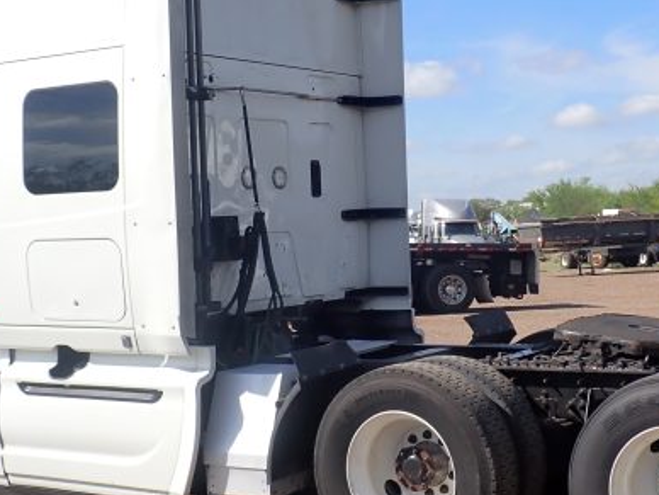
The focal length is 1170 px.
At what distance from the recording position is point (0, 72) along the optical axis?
694cm

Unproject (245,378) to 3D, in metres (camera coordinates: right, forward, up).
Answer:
(-0.44, 6.22, -0.69)

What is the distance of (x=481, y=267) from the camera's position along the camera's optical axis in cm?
2233

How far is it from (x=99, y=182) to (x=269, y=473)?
1.85 metres

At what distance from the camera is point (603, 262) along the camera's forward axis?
43003 mm

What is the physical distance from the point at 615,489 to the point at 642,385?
0.47 meters

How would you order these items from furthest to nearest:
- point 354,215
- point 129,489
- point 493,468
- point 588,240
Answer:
point 588,240 > point 354,215 > point 129,489 > point 493,468

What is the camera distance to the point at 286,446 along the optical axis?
19.9 feet

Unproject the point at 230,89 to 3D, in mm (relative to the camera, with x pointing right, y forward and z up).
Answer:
(-571, 6727, 909)

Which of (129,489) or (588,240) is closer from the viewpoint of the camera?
(129,489)

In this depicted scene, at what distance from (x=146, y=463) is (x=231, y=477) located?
53 cm

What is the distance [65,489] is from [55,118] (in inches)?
82.8

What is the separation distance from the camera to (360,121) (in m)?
7.74

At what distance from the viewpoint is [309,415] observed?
20.3ft

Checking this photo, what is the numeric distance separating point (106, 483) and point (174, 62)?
2.34m

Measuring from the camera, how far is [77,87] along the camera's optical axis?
6.55 metres

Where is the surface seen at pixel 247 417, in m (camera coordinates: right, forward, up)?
(-0.43, 6.12, -0.88)

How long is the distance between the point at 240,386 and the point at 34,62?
224 centimetres

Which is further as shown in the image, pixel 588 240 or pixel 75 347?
pixel 588 240

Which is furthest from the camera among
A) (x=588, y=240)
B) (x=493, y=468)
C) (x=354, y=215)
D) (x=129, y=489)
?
(x=588, y=240)

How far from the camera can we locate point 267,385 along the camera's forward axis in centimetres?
610

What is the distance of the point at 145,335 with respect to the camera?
6.37 metres

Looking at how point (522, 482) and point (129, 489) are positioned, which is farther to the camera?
point (129, 489)
